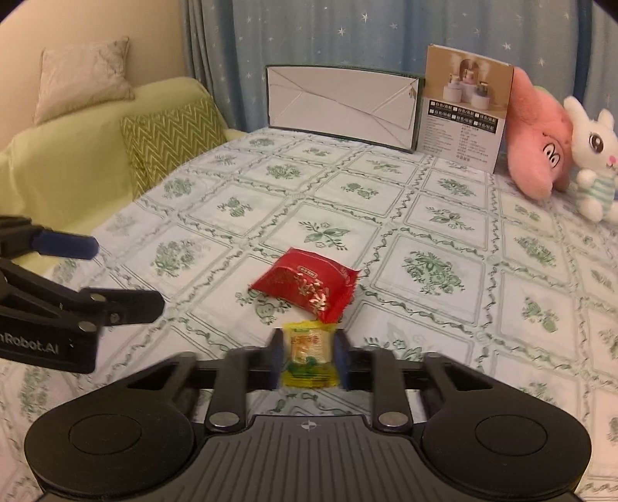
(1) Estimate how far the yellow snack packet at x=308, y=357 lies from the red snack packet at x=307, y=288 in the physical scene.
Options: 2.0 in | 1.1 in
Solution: 2.0 in
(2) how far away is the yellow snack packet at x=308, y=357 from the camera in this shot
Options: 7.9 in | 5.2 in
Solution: 5.2 in
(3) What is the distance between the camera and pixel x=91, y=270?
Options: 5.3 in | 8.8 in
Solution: 8.8 in
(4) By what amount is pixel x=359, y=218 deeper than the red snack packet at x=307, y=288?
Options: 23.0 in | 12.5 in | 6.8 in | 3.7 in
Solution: 3.7 in
